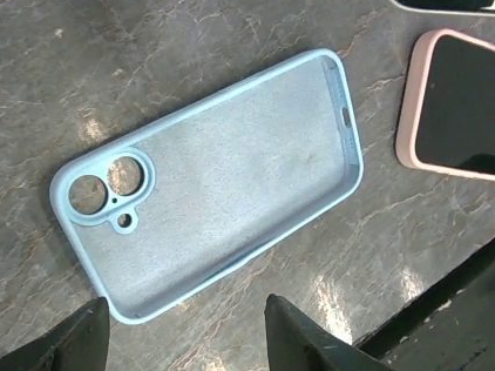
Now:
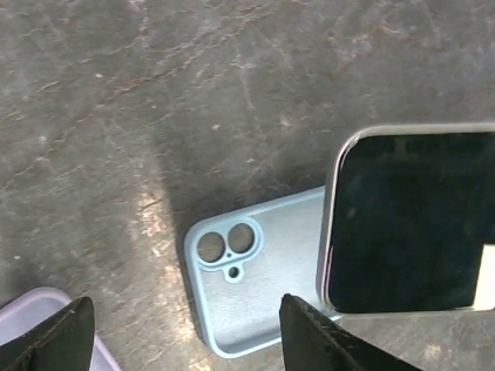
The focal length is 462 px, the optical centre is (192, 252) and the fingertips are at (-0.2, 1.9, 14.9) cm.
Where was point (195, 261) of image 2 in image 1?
[70, 216]
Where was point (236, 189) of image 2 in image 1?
[106, 114]
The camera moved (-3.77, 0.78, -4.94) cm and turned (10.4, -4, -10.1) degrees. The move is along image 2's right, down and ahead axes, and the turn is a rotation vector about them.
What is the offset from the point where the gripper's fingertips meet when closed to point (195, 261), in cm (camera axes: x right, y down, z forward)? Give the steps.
Match in image 1: (70, 216)
Lens distortion: small
Without the rotation = (70, 216) rotated by (-10.4, 4, 10.1) degrees = (105, 282)
Shift in x = 105 - 195 = -90 px
Pixels from centre = 105 - 192 = -87 px
Depth = (focal length * move right - pixels from centre * move ahead) / shift = (462 * (-3.77) - (-87) * (-4.94)) / (-90) = (-1741.74 - 429.78) / (-90) = -2171.52 / (-90) = 24.1 cm
Right of the camera = (x - centre x) * depth / focal length = (195 - 192) * 24.1 / 462 = 0.2 cm
Down from the camera = (y - centre y) * depth / focal length = (261 - 252) * 24.1 / 462 = 0.5 cm
Offset = (right, down, depth) - fingertips = (0.2, 0.5, 24.1) - (-0.2, 1.9, 14.9) = (0.4, -1.4, 9.2) cm
Would closing now pinch that exact spot? no
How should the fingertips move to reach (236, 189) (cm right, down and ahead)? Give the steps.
Match in image 1: (106, 114)
Lens distortion: small
Without the rotation = (106, 114) rotated by (-10.4, 4, 10.1) degrees = (159, 193)
Shift in x = 159 - 236 = -77 px
Pixels from centre = 159 - 192 = -33 px
Depth = (focal length * move right - pixels from centre * move ahead) / shift = (462 * (-3.77) - (-33) * (-4.94)) / (-77) = (-1741.74 - 163.02) / (-77) = -1904.76 / (-77) = 24.7 cm
Right of the camera = (x - centre x) * depth / focal length = (236 - 192) * 24.7 / 462 = 2.4 cm
Down from the camera = (y - centre y) * depth / focal length = (189 - 252) * 24.7 / 462 = -3.4 cm
Offset = (right, down, depth) - fingertips = (2.4, -3.4, 24.7) - (-0.2, 1.9, 14.9) = (2.6, -5.3, 9.8) cm
Would closing now pinch that exact spot? no
